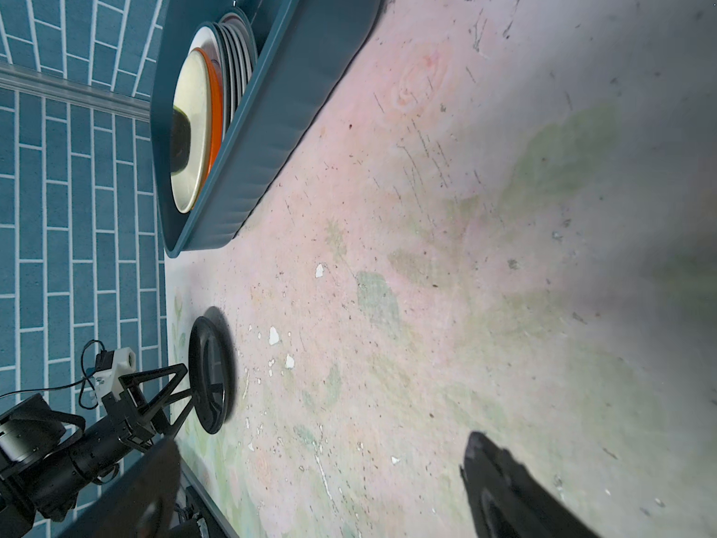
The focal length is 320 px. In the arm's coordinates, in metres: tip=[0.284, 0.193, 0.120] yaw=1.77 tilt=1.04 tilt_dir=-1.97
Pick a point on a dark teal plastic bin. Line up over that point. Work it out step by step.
Dark teal plastic bin: pixel (313, 17)
Spot straight below the gripper: (487, 383)
Gap right in the image ≈ -0.059 m
Gap up in the image ≈ 0.185 m
Image right, in the arm's axes = (cos(yaw), sin(yaw)) = (cos(1.77), sin(1.77)) = (-0.198, 0.980)
Image up, in the arm's axes = (-sin(yaw), cos(yaw)) = (-0.980, -0.198)
Move = gap right * image right + gap up * image up = -0.059 * (-0.198, 0.980) + 0.185 * (-0.980, -0.198) = (-0.170, -0.094) m
Target = tip + move = (0.284, 0.193) + (-0.170, -0.094) = (0.114, 0.099) m
Length of the move = sqrt((-0.170)^2 + (-0.094)^2) = 0.194 m
Already lined up (within 0.02 m)? 0.194 >= 0.02, so no
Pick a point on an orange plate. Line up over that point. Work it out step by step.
Orange plate: pixel (213, 75)
Spot straight below the gripper: (487, 383)
Gap right in the image ≈ -0.206 m
Gap up in the image ≈ 0.227 m
Image right, in the arm's axes = (cos(yaw), sin(yaw)) = (cos(1.77), sin(1.77)) = (-0.198, 0.980)
Image up, in the arm's axes = (-sin(yaw), cos(yaw)) = (-0.980, -0.198)
Move = gap right * image right + gap up * image up = -0.206 * (-0.198, 0.980) + 0.227 * (-0.980, -0.198) = (-0.182, -0.247) m
Target = tip + move = (0.284, 0.193) + (-0.182, -0.247) = (0.102, -0.054) m
Length of the move = sqrt((-0.182)^2 + (-0.247)^2) = 0.307 m
Already lined up (within 0.02 m)? 0.307 >= 0.02, so no
